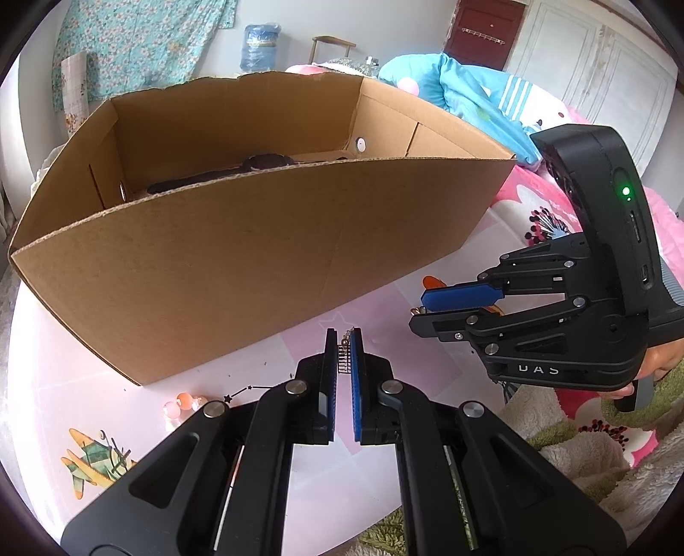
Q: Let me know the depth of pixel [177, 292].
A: about 80 millimeters
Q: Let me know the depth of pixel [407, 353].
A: about 166 millimeters
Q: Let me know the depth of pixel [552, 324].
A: about 97 millimeters
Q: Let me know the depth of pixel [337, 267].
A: about 133 millimeters
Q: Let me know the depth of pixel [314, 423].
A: about 66 millimeters
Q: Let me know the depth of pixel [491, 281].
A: about 155 millimeters
